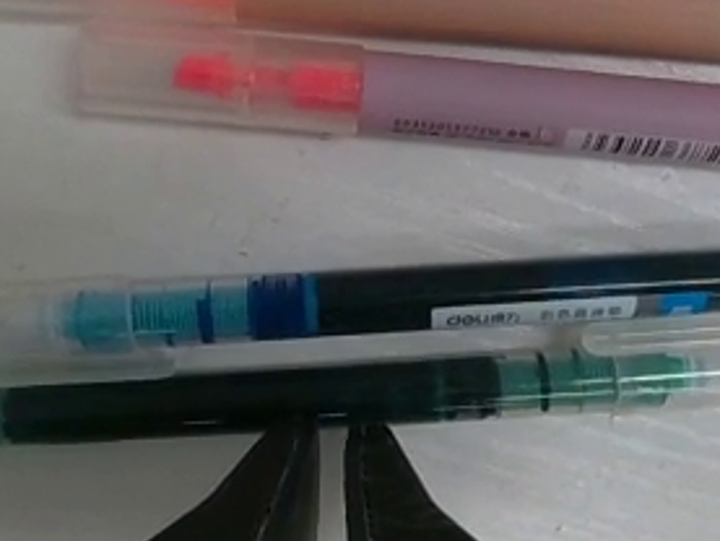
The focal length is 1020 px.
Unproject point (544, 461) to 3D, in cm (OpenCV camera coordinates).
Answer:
(2.9, 3.0, 15.7)

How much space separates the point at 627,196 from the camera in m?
0.15

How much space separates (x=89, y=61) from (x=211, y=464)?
6.2 cm

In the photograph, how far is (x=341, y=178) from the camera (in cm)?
15.0

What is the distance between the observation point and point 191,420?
0.490ft

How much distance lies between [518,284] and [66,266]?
0.219 feet

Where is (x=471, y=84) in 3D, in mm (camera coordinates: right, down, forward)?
(15, -25, 138)

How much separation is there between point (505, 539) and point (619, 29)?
7.9cm

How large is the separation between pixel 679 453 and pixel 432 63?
0.236ft

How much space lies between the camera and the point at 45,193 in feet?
0.49

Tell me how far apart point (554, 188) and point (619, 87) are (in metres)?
0.02

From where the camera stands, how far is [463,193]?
0.15 m

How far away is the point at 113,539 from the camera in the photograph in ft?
0.52

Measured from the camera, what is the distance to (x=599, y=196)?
151mm

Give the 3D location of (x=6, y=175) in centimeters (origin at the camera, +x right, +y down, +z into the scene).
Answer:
(-5.1, -1.4, 14.9)

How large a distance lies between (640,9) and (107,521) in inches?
4.27

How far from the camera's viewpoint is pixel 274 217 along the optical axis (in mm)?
151

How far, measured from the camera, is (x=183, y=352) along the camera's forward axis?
0.496 ft
